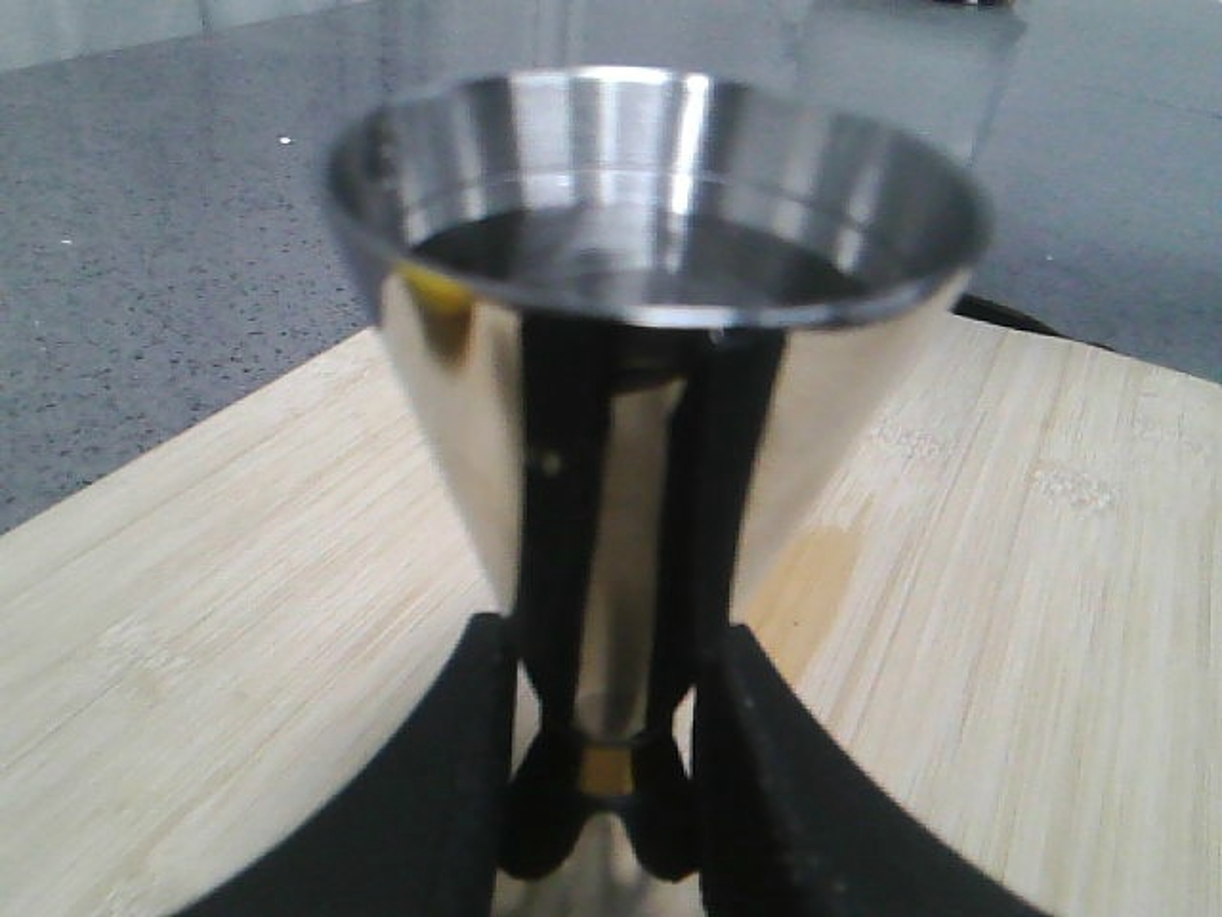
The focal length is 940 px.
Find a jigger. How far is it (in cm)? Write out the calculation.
Position in the image: (652, 285)
Opposite edges: (612, 67), (612, 814)
Size in pixels = 814 - 67 = 747 px
True size: about 8.8 cm
Depth = focal length * true size / size in pixels = 940 * 8.8 / 747 = 11.1 cm
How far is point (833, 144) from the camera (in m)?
0.110
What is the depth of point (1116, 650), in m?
0.193
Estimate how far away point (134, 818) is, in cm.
14.5
